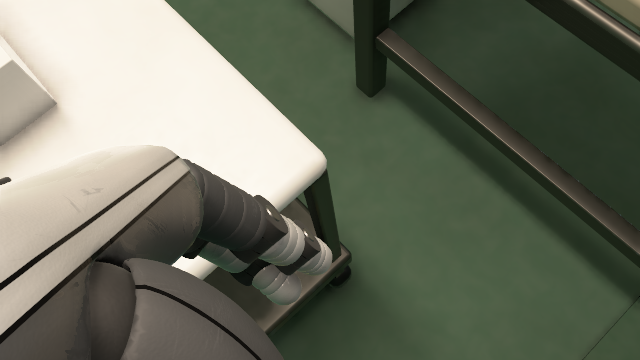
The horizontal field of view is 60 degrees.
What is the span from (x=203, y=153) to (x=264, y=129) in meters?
0.079

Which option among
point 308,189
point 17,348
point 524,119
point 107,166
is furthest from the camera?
point 524,119

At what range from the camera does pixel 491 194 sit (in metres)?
1.309

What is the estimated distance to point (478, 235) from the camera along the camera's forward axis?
1.276 metres

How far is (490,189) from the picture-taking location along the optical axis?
1314mm

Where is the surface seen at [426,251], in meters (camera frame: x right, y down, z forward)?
(0.243, 0.163, 1.271)

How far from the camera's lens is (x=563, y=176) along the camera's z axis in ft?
3.413

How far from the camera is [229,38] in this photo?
1.534 meters

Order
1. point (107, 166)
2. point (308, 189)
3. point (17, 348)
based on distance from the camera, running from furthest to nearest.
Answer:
1. point (308, 189)
2. point (107, 166)
3. point (17, 348)

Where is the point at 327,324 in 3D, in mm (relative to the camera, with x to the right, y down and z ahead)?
(17, 318, 1229)

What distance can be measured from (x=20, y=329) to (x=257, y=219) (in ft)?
0.334

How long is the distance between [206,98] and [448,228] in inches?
30.15

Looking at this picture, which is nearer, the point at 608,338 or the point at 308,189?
the point at 308,189

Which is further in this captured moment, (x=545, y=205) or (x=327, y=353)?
(x=545, y=205)

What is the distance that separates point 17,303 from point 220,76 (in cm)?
66.5

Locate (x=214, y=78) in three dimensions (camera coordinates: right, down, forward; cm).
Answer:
(-13.4, -12.9, 70.7)

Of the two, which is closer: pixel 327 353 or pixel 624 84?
pixel 327 353

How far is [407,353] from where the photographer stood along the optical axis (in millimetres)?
1193

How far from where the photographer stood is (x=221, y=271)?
1086 mm

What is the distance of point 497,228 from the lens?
127.8cm

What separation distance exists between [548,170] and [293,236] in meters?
0.969

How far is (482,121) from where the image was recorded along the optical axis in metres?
1.095

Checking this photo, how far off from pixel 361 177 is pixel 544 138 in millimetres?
453
